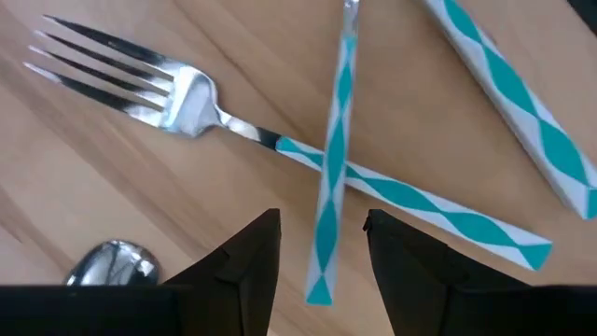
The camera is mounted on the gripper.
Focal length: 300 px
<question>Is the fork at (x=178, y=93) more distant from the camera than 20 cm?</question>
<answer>no</answer>
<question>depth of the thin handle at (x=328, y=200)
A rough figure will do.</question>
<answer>11 cm</answer>
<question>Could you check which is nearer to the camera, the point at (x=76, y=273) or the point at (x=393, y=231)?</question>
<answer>the point at (x=393, y=231)</answer>
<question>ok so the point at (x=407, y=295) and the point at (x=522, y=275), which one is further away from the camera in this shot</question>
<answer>the point at (x=522, y=275)</answer>
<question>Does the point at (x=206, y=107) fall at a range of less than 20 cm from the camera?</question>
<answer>yes</answer>
